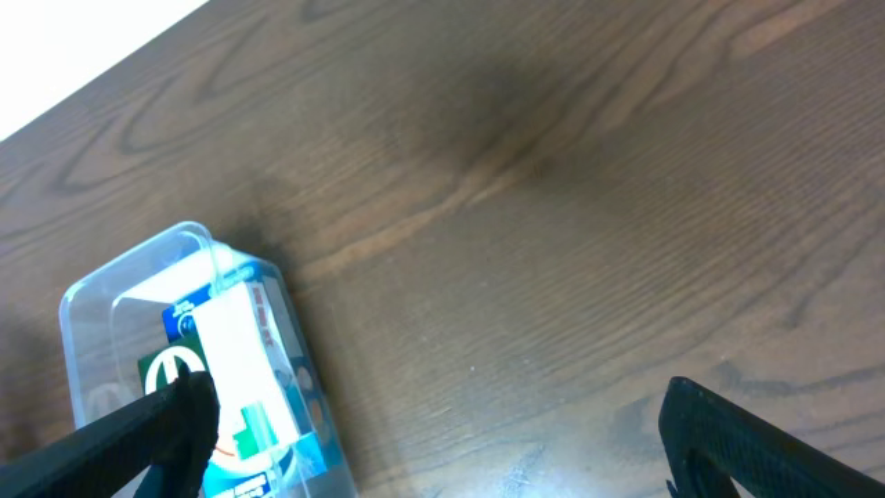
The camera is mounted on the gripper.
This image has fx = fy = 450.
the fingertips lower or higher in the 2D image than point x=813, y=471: higher
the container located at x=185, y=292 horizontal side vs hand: left
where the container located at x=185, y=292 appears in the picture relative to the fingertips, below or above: above
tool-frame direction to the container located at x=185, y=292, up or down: down
